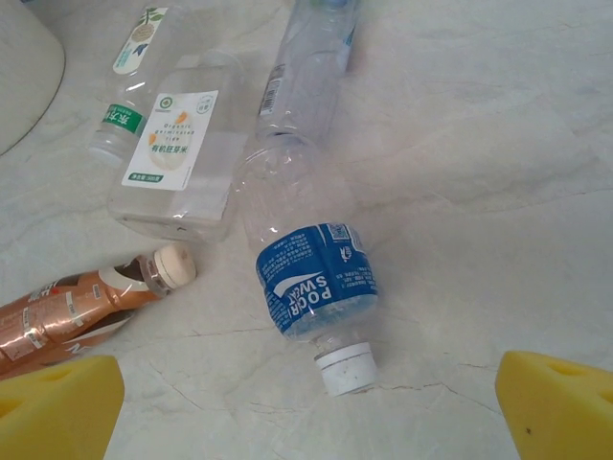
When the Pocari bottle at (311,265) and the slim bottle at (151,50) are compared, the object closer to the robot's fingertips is the Pocari bottle.
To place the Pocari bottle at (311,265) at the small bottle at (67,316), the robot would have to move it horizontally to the left in the image.
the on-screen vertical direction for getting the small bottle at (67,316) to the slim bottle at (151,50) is up
